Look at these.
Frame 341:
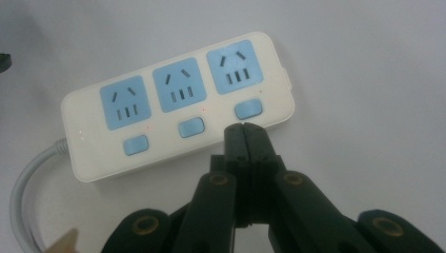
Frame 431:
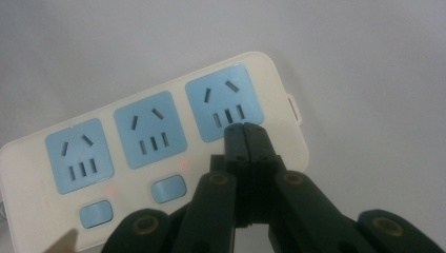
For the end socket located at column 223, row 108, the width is 3 cm.
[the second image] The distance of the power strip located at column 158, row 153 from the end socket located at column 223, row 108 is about 4 cm.
